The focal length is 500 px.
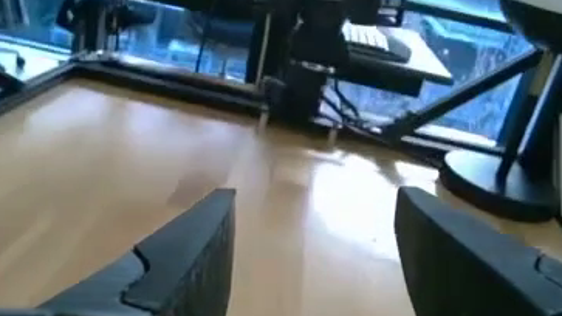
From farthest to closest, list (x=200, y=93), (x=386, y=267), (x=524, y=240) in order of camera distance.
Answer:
(x=200, y=93) > (x=524, y=240) > (x=386, y=267)

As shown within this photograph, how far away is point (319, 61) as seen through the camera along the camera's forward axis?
28.74 inches

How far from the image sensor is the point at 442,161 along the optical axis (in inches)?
28.98

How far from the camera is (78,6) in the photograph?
2415mm

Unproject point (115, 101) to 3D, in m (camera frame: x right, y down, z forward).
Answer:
(-0.246, -0.084, 0.728)

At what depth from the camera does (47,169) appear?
1.677ft

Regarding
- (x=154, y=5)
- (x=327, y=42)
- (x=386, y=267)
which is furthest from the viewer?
(x=154, y=5)

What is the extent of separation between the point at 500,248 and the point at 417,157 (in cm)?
70.3

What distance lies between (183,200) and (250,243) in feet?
0.302

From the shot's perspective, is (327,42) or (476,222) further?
(327,42)

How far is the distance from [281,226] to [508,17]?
382 millimetres

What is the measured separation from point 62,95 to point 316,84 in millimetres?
373

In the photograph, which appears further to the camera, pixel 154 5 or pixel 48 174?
pixel 154 5

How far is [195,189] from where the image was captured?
0.544 m

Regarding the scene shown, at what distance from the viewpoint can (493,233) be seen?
84mm

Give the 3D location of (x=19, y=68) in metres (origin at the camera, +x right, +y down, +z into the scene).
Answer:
(-1.618, -0.549, 2.979)

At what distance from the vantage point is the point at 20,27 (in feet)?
9.781

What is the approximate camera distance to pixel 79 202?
0.472m

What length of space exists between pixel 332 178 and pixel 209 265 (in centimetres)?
57.5

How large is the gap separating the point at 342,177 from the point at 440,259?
0.572 meters

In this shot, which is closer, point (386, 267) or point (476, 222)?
point (476, 222)

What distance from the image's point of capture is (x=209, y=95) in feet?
2.585

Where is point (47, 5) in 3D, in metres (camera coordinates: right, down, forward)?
(-1.435, -0.935, 2.939)
